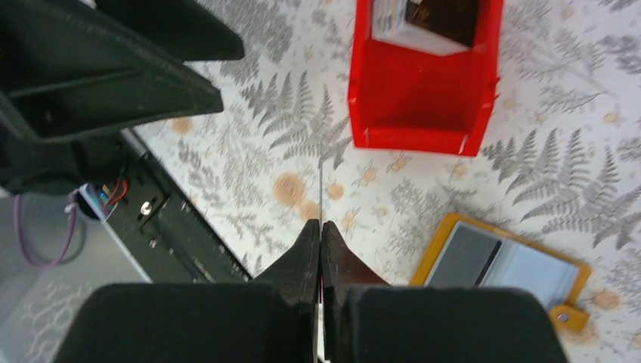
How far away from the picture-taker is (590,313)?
1.031ft

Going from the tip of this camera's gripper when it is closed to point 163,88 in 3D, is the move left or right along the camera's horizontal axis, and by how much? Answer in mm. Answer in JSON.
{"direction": "left", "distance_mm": 70}

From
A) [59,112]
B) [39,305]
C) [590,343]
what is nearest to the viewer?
[59,112]

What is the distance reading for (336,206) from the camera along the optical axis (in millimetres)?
379

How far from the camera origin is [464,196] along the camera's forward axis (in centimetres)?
34.0

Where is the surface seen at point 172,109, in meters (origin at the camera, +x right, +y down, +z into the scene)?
(-0.070, -0.035, 0.151)

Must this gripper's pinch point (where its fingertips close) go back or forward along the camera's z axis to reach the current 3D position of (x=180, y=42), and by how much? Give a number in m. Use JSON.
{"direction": "forward", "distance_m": 0.034}

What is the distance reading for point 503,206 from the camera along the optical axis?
0.331m

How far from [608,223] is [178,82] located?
1.249ft

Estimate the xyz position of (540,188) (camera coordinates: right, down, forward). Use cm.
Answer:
(21.5, 0.3, 32.1)

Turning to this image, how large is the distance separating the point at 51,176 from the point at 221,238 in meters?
0.195

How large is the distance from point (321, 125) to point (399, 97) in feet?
0.301

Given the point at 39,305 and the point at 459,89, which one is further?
the point at 39,305

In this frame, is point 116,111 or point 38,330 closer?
point 116,111

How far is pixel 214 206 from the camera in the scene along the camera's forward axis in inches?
16.68

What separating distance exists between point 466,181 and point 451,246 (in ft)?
0.240

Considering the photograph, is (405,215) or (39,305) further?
(39,305)

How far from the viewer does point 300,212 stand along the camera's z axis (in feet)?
1.284

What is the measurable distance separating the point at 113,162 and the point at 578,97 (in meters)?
0.543

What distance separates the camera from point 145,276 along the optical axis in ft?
1.498

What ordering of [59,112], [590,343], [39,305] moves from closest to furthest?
[59,112]
[590,343]
[39,305]

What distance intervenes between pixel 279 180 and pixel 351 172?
0.089 m

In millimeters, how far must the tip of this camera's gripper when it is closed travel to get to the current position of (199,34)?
126

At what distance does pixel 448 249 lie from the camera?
31.4 cm

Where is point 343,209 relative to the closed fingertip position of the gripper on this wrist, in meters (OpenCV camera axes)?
(0.024, 0.010, 0.227)

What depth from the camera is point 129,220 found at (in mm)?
459

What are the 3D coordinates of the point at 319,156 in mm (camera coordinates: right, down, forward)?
(-5, -34, 381)
